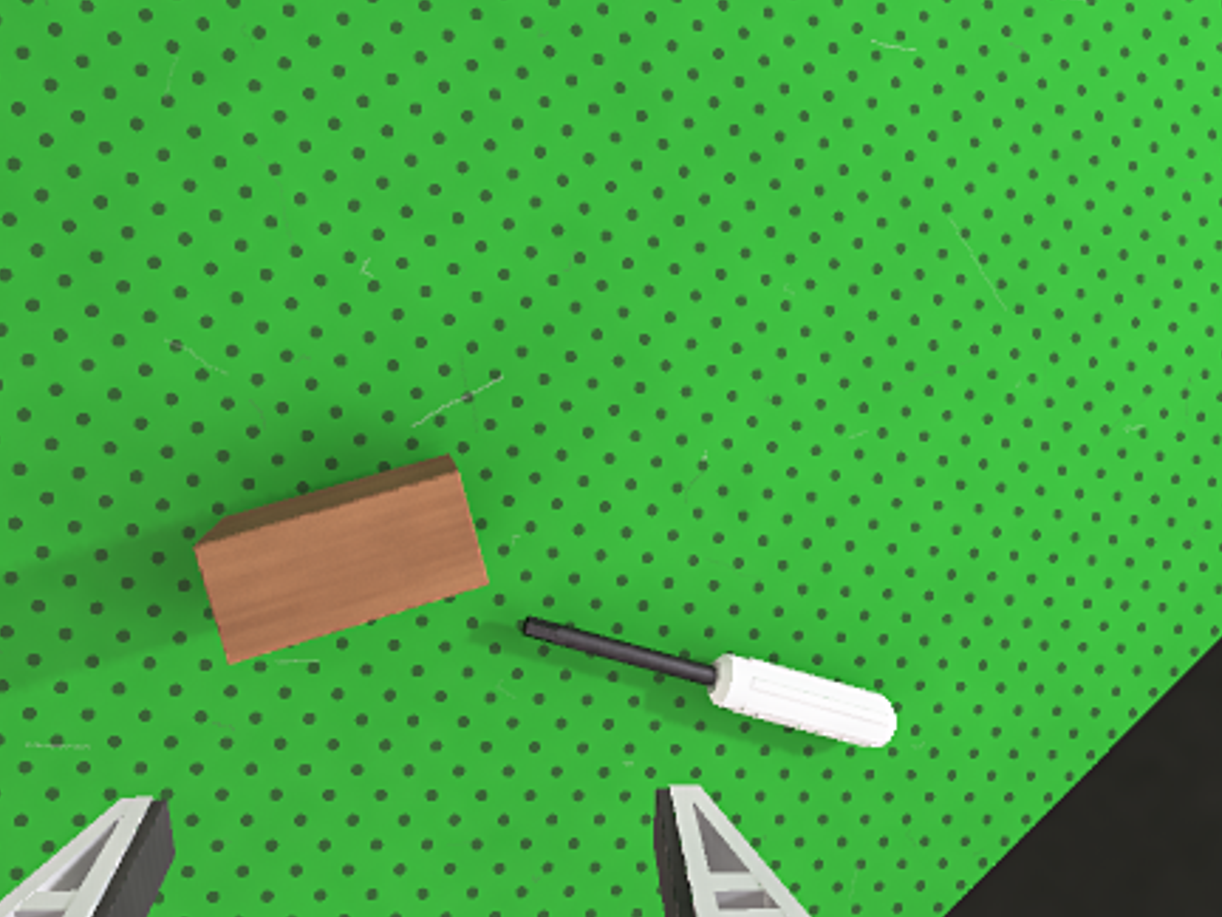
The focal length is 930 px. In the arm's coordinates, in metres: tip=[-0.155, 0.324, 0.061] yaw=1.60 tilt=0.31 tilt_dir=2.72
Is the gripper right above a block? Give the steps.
Block: at (340, 558)
Going straight down, the gripper lands at: (406, 575)
Offset right in the image: about -0.018 m
Offset up in the image: about 0.017 m
Image right, in the arm's axes = (cos(yaw), sin(yaw)) = (cos(1.60), sin(1.60)) = (-0.029, 1.000)
Image up, in the arm's axes = (-sin(yaw), cos(yaw)) = (-1.000, -0.029)
Move = offset right * image right + offset up * image up = -0.018 * (-0.029, 1.000) + 0.017 * (-1.000, -0.029) = (-0.016, -0.018) m
Goal = tip + move = (-0.155, 0.324) + (-0.016, -0.018) = (-0.171, 0.306) m
Distance to move = sqrt((-0.016)^2 + (-0.018)^2) = 0.024 m
Lined up (within 0.02 m)? 0.024 >= 0.02, so no
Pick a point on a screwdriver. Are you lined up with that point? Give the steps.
Screwdriver: at (748, 686)
Going straight down, the gripper lands at: (406, 575)
Offset right in the image: about 0.107 m
Offset up in the image: about -0.037 m
Image right, in the arm's axes = (cos(yaw), sin(yaw)) = (cos(1.60), sin(1.60)) = (-0.029, 1.000)
Image up, in the arm's axes = (-sin(yaw), cos(yaw)) = (-1.000, -0.029)
Move = offset right * image right + offset up * image up = 0.107 * (-0.029, 1.000) + (-0.037) * (-1.000, -0.029) = (0.034, 0.108) m
Goal = tip + move = (-0.155, 0.324) + (0.034, 0.108) = (-0.121, 0.432) m
Distance to move = sqrt(0.034^2 + 0.108^2) = 0.113 m
Lined up (within 0.02 m)? 0.113 >= 0.02, so no
